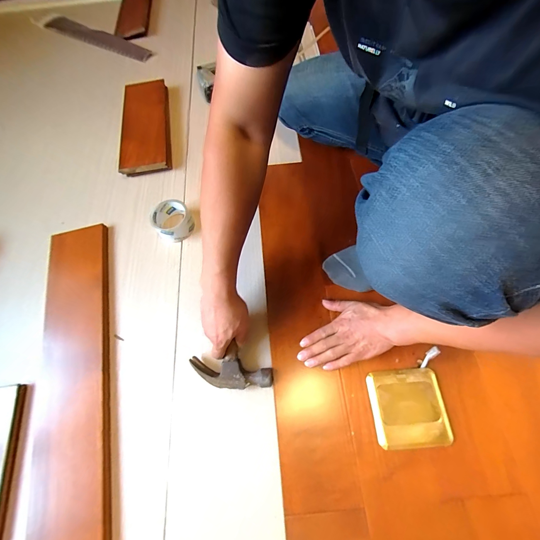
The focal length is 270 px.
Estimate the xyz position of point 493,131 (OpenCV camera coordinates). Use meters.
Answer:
(0.113, -0.070, 0.136)

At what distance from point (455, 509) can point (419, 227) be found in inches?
20.12

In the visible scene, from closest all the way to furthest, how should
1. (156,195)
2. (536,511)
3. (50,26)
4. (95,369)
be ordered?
1. (536,511)
2. (95,369)
3. (156,195)
4. (50,26)

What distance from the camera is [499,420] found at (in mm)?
460

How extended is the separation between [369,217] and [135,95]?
0.985m

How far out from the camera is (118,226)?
700 mm

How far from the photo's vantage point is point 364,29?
0.221m

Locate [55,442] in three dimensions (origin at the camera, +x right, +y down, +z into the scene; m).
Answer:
(-0.386, 0.310, 0.486)

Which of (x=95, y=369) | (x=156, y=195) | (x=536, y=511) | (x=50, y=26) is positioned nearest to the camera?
(x=536, y=511)

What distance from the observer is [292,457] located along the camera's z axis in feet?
1.469

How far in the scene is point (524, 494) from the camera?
41.8cm

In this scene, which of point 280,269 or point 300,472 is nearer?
point 300,472

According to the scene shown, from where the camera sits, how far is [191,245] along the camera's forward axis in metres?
0.642

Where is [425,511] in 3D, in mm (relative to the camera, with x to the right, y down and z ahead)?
(238, 369, 414)

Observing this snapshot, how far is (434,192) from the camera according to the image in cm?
14.3

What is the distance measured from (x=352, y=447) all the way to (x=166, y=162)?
0.781m

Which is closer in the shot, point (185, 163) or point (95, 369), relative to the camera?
point (95, 369)

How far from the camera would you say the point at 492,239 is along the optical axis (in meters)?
0.138

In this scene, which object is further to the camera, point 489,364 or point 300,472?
point 489,364

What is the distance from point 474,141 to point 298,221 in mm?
511

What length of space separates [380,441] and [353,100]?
0.646m

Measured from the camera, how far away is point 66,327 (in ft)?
1.936

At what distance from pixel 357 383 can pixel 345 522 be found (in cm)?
20.0
